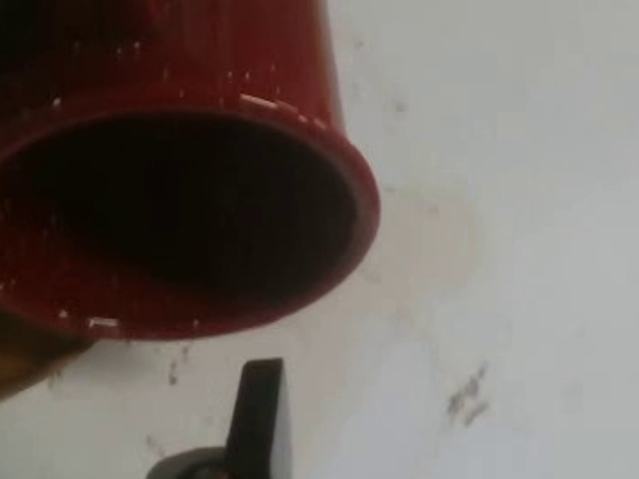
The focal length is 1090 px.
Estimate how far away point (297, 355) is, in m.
0.352
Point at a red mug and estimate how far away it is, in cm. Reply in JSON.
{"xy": [162, 180], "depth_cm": 32.1}
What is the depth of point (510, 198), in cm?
42.5
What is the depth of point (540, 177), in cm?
43.8
